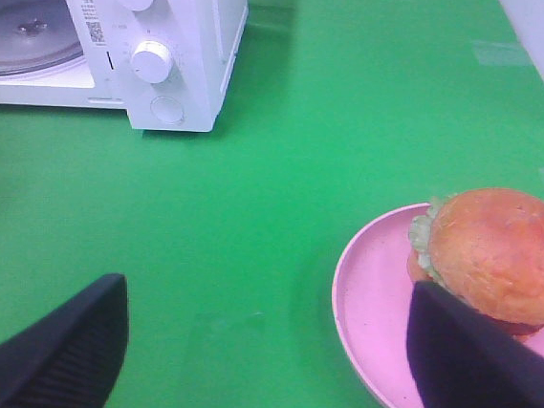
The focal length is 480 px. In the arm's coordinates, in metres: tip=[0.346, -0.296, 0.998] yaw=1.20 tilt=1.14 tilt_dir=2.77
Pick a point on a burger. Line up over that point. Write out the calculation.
Burger: pixel (497, 255)
Where the gripper would land: below the picture
Offset right in the picture: about 0.135 m
Offset up in the picture: about 0.105 m
Picture right, in the arm's axes = (cos(yaw), sin(yaw)) = (cos(1.20), sin(1.20)) = (0.362, 0.932)
Picture up, in the arm's axes = (-sin(yaw), cos(yaw)) = (-0.932, 0.362)
Move = offset right * picture right + offset up * picture up = 0.135 * (0.362, 0.932) + 0.105 * (-0.932, 0.362) = (-0.049, 0.164) m
Target = tip + move = (0.346, -0.296) + (-0.049, 0.164) = (0.297, -0.132) m
Length of the move = sqrt((-0.049)^2 + 0.164^2) = 0.171 m
Lined up before the move (within 0.02 m)? 0.171 >= 0.02, so no
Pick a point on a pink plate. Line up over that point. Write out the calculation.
Pink plate: pixel (373, 309)
Where the gripper would land: below the picture
Offset right in the picture: about 0.084 m
Offset up in the picture: about 0.135 m
Picture right, in the arm's axes = (cos(yaw), sin(yaw)) = (cos(1.20), sin(1.20)) = (0.362, 0.932)
Picture up, in the arm's axes = (-sin(yaw), cos(yaw)) = (-0.932, 0.362)
Move = offset right * picture right + offset up * picture up = 0.084 * (0.362, 0.932) + 0.135 * (-0.932, 0.362) = (-0.095, 0.127) m
Target = tip + move = (0.346, -0.296) + (-0.095, 0.127) = (0.251, -0.169) m
Length of the move = sqrt((-0.095)^2 + 0.127^2) = 0.159 m
Lined up before the move (within 0.02 m)? 0.159 >= 0.02, so no
